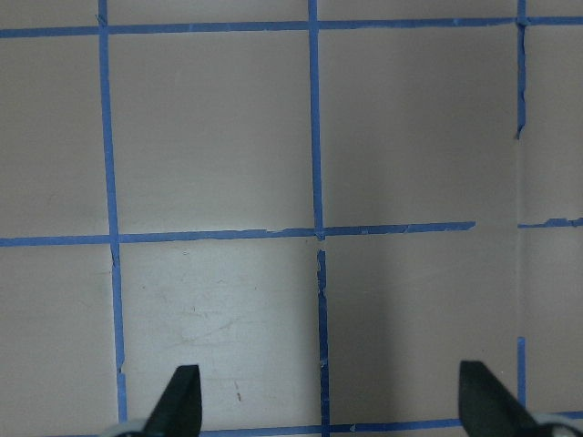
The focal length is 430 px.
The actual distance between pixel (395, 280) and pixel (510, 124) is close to 22.9 cm.
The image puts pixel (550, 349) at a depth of 52.2 cm.
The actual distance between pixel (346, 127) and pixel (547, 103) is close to 23.9 cm.
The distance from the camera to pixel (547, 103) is 50.1 cm.
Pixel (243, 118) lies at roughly 49.1 cm from the camera.
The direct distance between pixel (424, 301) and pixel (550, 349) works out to 17.0 cm.
